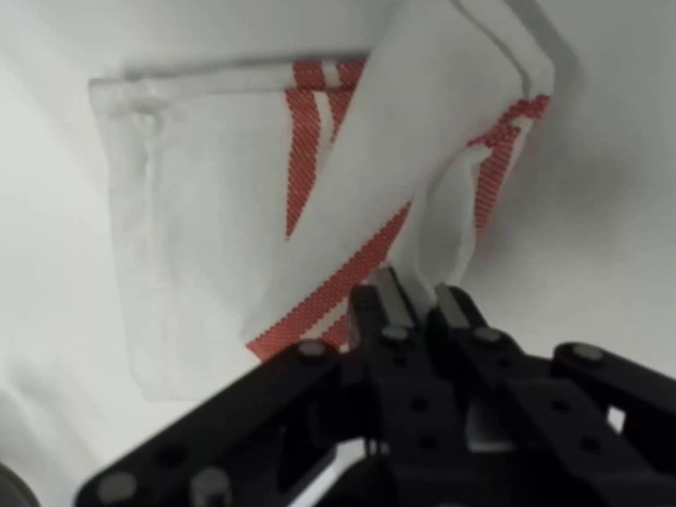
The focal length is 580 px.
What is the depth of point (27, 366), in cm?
27.3
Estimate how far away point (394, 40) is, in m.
0.179
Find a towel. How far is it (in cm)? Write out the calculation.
Location: (311, 169)
Edge pixels: (115, 250), (549, 94)
Size in pixels = √((549 − 115)² + (250 − 94)²) = 461 px
Physical size ≈ 16.9 cm
Depth = focal length × physical size ÷ size in pixels = 580 × 16.9 ÷ 461 = 21.3 cm
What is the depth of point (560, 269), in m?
0.203
